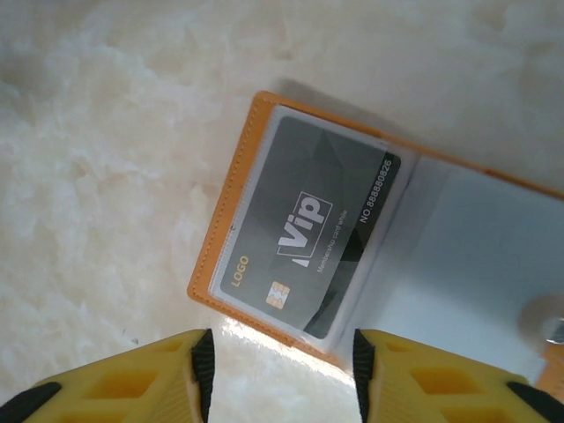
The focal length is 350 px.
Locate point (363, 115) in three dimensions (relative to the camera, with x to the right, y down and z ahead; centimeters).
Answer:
(3.6, -4.4, 15.3)

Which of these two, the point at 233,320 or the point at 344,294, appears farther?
the point at 233,320

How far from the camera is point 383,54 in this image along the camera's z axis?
14.9 cm

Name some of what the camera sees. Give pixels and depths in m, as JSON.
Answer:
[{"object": "open orange-tan leather card holder", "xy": [476, 264], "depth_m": 0.124}]

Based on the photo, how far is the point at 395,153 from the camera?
0.139m

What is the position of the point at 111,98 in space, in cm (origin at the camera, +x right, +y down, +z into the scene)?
(-10.1, -6.9, 20.3)

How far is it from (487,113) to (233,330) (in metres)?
0.153

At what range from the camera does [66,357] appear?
0.736ft

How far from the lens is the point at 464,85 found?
13.8cm

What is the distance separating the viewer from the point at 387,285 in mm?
140

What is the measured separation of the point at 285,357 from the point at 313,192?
83 mm

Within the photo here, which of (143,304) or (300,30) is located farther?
(143,304)

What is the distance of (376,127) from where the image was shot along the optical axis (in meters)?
0.151

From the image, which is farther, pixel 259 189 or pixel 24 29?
pixel 24 29

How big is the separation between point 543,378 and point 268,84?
0.528ft

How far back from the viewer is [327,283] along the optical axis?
0.149m

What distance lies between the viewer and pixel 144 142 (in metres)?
0.196
